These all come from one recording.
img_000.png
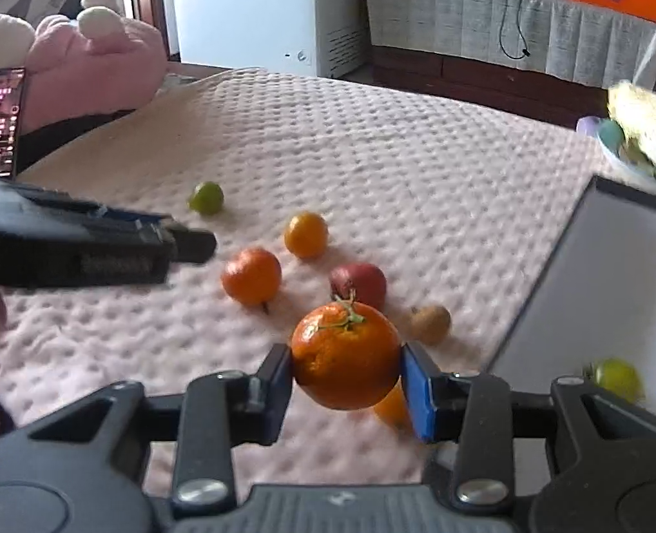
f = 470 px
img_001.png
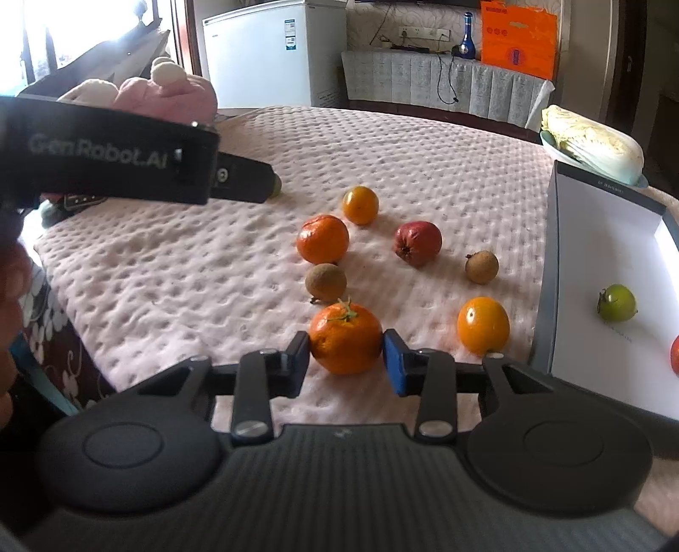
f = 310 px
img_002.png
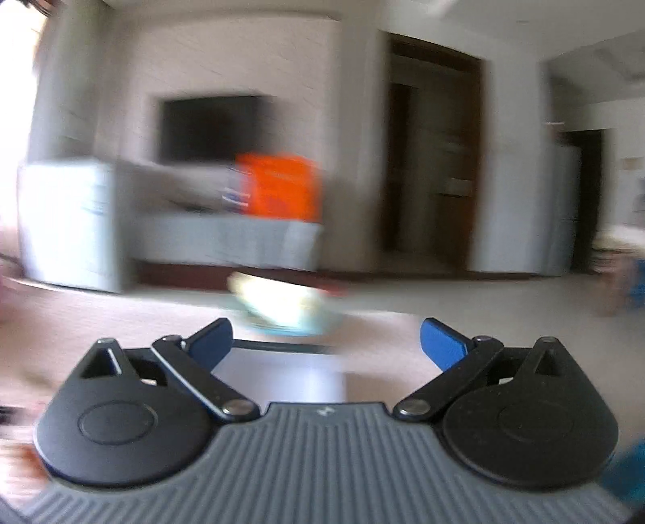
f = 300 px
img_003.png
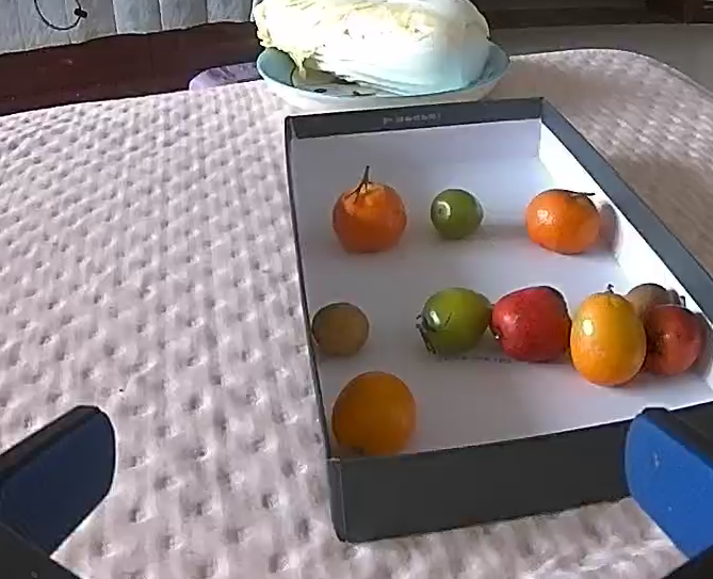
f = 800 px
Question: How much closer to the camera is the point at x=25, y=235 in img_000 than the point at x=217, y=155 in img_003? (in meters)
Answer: 0.432 m

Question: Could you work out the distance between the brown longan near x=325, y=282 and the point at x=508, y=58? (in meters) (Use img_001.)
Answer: 1.742 m

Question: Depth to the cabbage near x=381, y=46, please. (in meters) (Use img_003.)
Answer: 0.594 m

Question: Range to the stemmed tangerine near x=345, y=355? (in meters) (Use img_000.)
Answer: 0.136 m

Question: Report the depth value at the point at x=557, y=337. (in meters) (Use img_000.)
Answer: 0.276 m

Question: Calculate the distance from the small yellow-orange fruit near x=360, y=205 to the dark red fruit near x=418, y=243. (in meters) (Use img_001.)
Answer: 0.069 m

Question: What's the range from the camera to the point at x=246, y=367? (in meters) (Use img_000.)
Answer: 0.275 m

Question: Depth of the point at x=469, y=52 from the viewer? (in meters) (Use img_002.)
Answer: 2.091 m

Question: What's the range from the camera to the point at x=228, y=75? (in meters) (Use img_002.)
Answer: 1.970 m

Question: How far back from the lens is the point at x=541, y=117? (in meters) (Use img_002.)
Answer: 2.246 m

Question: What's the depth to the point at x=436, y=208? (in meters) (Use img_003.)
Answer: 0.439 m

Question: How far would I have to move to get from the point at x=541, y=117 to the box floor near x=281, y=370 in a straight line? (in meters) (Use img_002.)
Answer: 3.253 m

